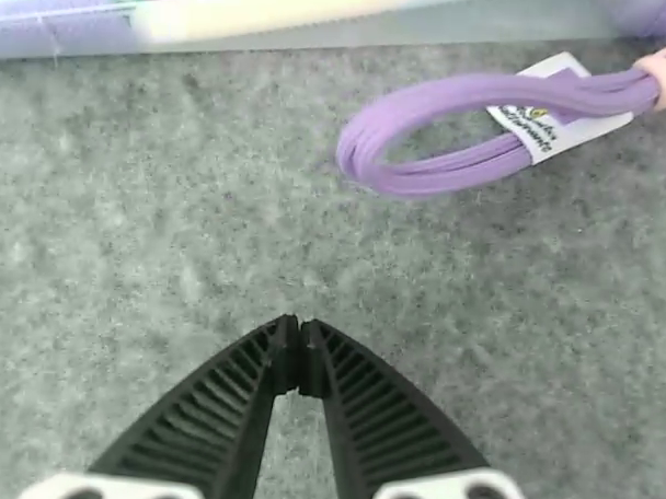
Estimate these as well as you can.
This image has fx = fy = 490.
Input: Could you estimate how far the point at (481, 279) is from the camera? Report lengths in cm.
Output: about 13.5 cm
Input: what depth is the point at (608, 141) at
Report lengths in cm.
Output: about 13.8 cm
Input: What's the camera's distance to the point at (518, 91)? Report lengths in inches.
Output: about 4.2 in
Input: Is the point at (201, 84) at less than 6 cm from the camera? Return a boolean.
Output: false
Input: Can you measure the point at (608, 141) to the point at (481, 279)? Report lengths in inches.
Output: about 2.1 in
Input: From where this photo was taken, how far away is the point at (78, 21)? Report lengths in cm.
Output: about 14.5 cm
